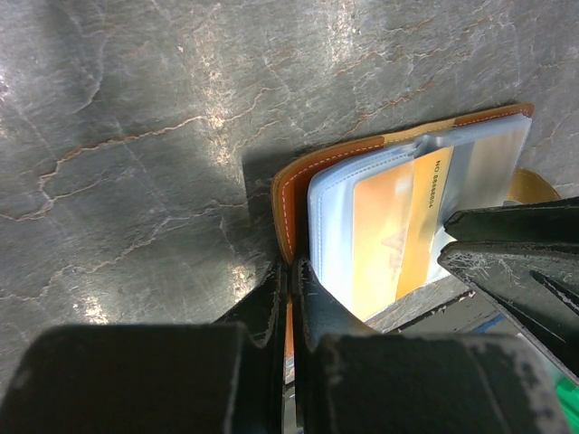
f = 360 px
camera distance difference point 491,69 vs point 215,134 (mm) ... 49
camera depth of point 204,62 (mm) ... 101
range point 251,257 to point 244,407 (mm) ... 104
